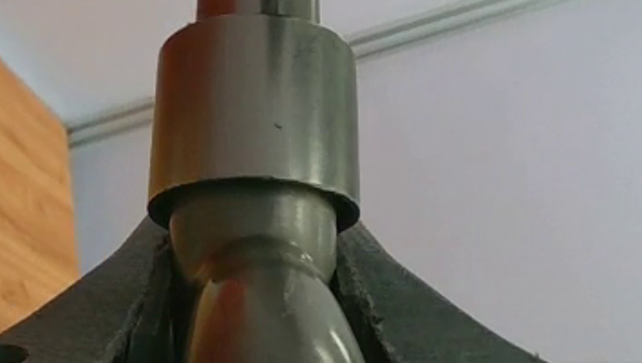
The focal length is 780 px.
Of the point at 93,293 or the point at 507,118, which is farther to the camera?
the point at 507,118

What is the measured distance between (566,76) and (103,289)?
96.4 centimetres

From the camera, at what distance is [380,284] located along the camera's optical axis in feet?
0.333

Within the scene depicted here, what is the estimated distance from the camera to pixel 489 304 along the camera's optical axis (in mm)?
899

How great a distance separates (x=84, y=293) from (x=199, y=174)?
0.068 ft

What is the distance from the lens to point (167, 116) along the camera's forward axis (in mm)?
108

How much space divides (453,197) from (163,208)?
866 millimetres

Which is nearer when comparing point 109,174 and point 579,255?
point 579,255

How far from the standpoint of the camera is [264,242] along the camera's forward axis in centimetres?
10.0

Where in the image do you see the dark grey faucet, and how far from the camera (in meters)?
(254,215), 0.101 meters

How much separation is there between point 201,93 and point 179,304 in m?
0.028

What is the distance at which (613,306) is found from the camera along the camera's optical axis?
0.876 meters

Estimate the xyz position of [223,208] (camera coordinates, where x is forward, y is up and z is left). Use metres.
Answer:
(0.102, -0.003, 0.013)

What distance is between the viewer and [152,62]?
0.978 metres

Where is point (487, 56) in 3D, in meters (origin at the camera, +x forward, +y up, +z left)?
(1.018, 0.163, -0.213)

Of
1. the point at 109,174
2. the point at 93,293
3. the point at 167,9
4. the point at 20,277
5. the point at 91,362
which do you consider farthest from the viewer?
the point at 109,174

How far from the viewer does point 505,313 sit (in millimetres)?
892

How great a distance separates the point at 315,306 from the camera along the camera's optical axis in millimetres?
94
